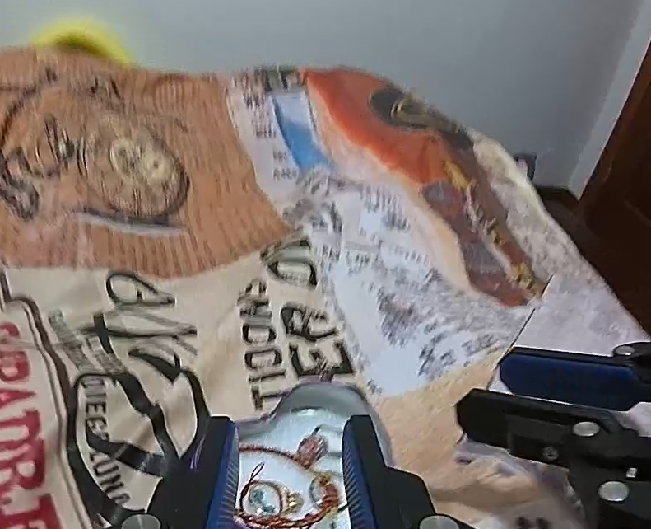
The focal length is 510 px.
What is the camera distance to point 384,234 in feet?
1.486

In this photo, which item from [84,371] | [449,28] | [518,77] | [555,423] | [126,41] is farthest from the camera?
[518,77]

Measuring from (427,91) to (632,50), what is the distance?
1.045m

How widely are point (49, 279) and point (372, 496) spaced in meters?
0.380

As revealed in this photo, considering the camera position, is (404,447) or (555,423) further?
(404,447)

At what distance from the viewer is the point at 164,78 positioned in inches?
25.27

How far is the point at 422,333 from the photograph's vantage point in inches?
13.43

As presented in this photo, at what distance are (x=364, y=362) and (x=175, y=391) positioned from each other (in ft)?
0.402

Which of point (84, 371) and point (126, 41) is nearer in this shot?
point (84, 371)

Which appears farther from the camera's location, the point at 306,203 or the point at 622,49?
the point at 622,49

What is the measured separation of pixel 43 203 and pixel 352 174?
35.7 cm

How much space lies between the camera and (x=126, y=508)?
0.697 feet

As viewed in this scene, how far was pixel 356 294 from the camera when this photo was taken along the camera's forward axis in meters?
0.373

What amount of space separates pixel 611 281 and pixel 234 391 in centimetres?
202.6

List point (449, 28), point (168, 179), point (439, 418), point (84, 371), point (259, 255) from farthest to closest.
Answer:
point (449, 28) → point (168, 179) → point (259, 255) → point (439, 418) → point (84, 371)

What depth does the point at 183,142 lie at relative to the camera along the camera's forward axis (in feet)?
1.860

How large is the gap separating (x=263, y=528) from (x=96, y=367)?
0.456ft

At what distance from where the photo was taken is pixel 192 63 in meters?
1.258

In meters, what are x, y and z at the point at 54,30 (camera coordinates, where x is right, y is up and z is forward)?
(-0.661, 0.603, 1.039)

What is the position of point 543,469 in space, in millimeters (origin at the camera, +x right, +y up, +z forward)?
(119, -107, 238)

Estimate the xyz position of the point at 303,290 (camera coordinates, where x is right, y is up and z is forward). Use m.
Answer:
(-0.015, -0.018, 0.354)

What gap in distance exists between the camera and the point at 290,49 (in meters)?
1.341

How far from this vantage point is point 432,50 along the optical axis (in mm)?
1499
